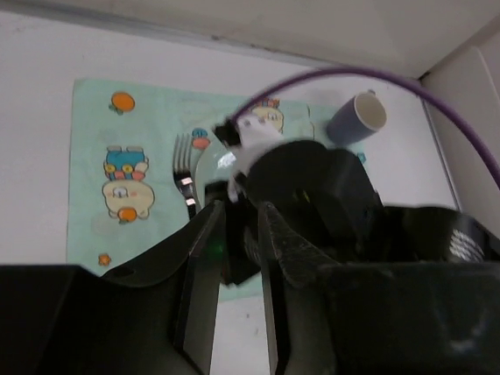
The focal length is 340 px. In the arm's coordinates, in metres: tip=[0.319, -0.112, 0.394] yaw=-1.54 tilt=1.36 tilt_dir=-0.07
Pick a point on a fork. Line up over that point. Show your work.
Fork: at (183, 146)
Where the gripper would land: (135, 292)
Error right in the picture ≈ 0.045 m
Error up in the picture ≈ 0.230 m
Picture right, in the arm's axes = (cos(yaw), sin(yaw)) = (cos(-1.54), sin(-1.54)) = (0.031, -1.000)
Picture up, in the arm's axes = (-sin(yaw), cos(yaw)) = (1.000, 0.031)
Move = error right × picture right + error up × picture up = 0.045 × (0.031, -1.000) + 0.230 × (1.000, 0.031) = (0.231, -0.038) m
New position = tip + move = (0.319, -0.112) + (0.231, -0.038) = (0.550, -0.150) m
Distance to move = √(0.231² + (-0.038)²) = 0.234 m
Lined up before moving (within 0.02 m)? 0.234 ≥ 0.02, so no
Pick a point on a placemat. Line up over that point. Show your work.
Placemat: at (126, 124)
Where the gripper would land: (135, 292)
Error right in the picture ≈ -0.048 m
Error up in the picture ≈ 0.249 m
Picture right, in the arm's axes = (cos(yaw), sin(yaw)) = (cos(-1.54), sin(-1.54)) = (0.031, -1.000)
Picture up, in the arm's axes = (-sin(yaw), cos(yaw)) = (1.000, 0.031)
Move = error right × picture right + error up × picture up = -0.048 × (0.031, -1.000) + 0.249 × (1.000, 0.031) = (0.248, 0.056) m
New position = tip + move = (0.319, -0.112) + (0.248, 0.056) = (0.567, -0.056) m
Distance to move = √(0.248² + 0.056²) = 0.254 m
Lined up before moving (within 0.02 m)? 0.254 ≥ 0.02, so no
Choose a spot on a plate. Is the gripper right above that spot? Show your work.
Plate: at (216, 162)
Where the gripper would land: (135, 292)
Error right in the picture ≈ 0.102 m
Error up in the picture ≈ 0.209 m
Picture right, in the arm's axes = (cos(yaw), sin(yaw)) = (cos(-1.54), sin(-1.54)) = (0.031, -1.000)
Picture up, in the arm's axes = (-sin(yaw), cos(yaw)) = (1.000, 0.031)
Move = error right × picture right + error up × picture up = 0.102 × (0.031, -1.000) + 0.209 × (1.000, 0.031) = (0.212, -0.096) m
New position = tip + move = (0.319, -0.112) + (0.212, -0.096) = (0.531, -0.208) m
Distance to move = √(0.212² + (-0.096)²) = 0.233 m
Lined up (within 0.02 m)? 0.233 ≥ 0.02, so no
